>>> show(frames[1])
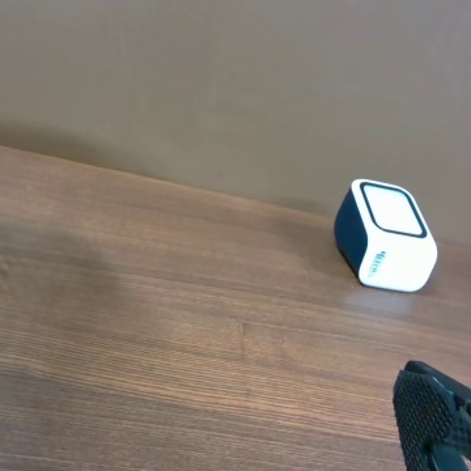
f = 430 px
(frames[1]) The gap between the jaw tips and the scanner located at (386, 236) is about 44.6 cm.
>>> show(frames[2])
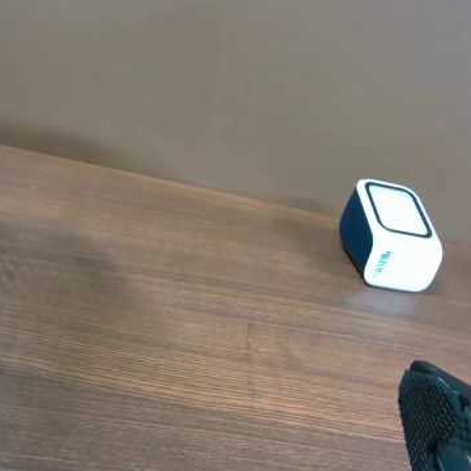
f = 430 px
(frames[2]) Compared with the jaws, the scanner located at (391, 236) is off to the right.
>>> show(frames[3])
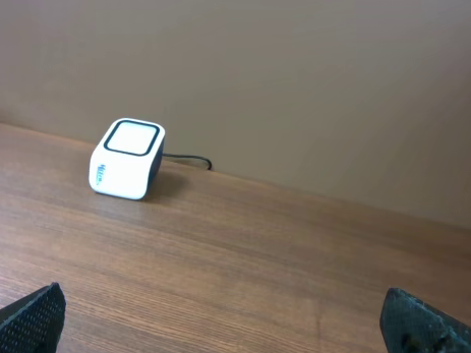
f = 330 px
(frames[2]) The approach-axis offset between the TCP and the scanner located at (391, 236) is 35.6 cm.
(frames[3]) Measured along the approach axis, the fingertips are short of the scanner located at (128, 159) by 37.9 cm.
